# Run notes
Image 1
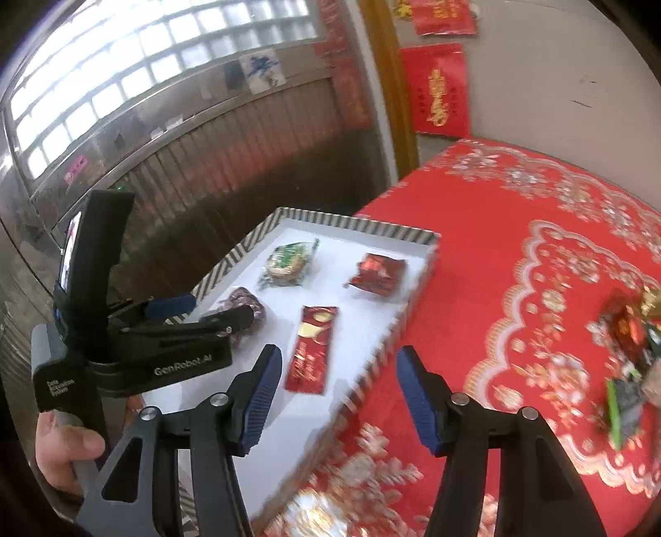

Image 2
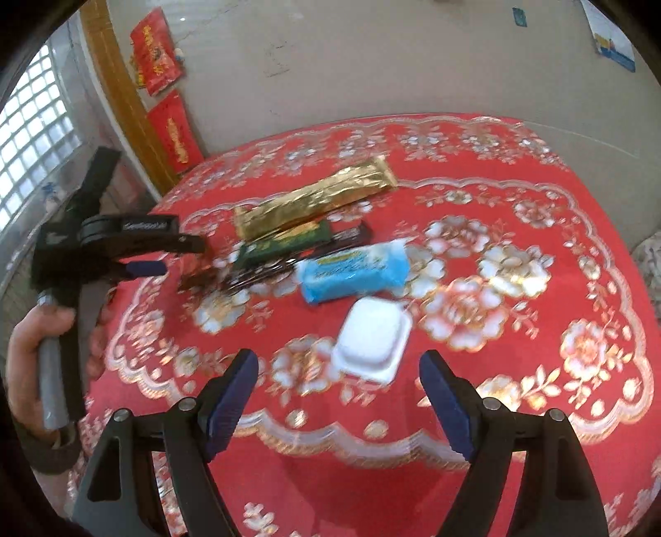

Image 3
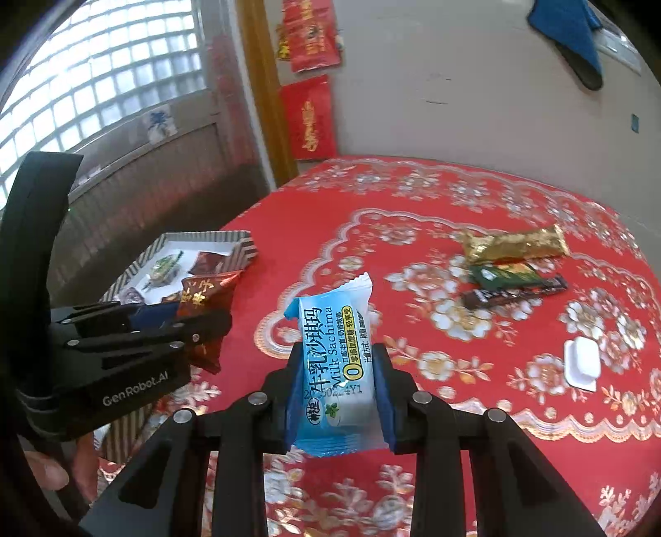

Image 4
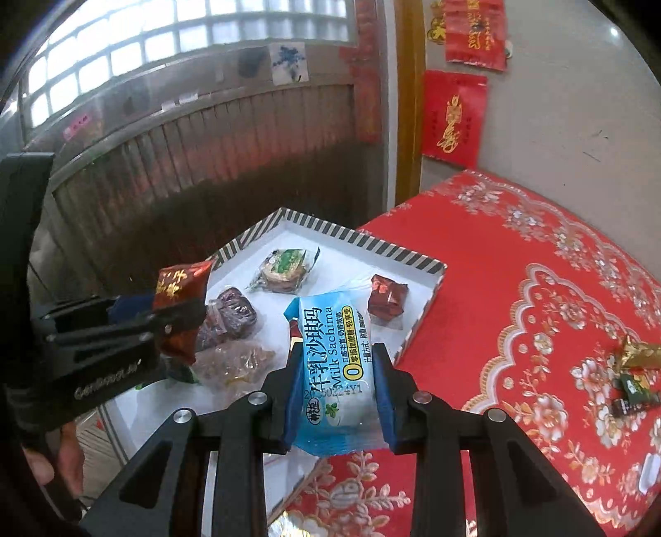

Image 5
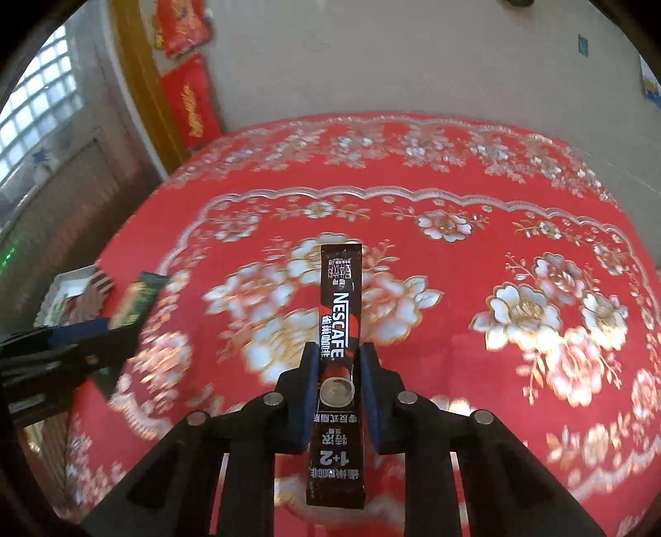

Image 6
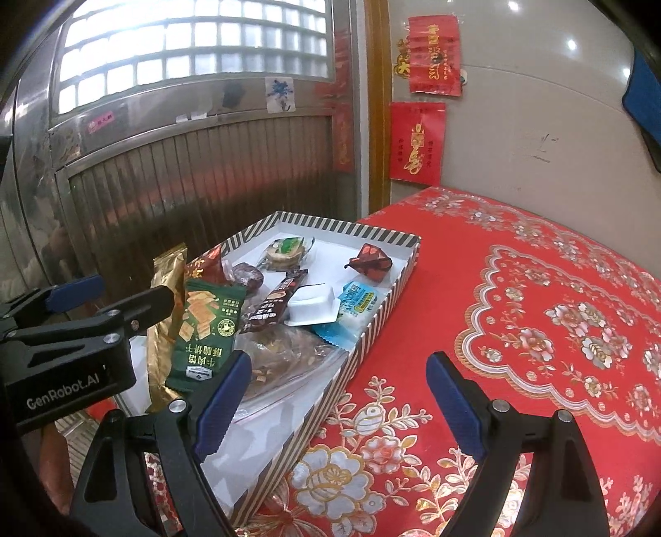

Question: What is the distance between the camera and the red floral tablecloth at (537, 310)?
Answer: Depth: 230 millimetres.

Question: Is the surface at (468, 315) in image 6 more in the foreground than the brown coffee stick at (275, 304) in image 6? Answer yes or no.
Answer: no

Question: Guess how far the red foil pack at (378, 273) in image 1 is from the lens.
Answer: Roughly 208 millimetres from the viewpoint.

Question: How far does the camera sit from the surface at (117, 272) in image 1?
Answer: Maybe 308 millimetres.

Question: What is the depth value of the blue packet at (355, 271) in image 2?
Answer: Maybe 174 millimetres.

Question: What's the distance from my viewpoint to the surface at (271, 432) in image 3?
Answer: About 67 millimetres.

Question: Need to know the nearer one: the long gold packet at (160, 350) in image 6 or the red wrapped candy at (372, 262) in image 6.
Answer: The long gold packet is in front.

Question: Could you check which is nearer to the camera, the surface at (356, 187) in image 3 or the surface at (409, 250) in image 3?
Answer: The surface at (409, 250) in image 3 is closer.

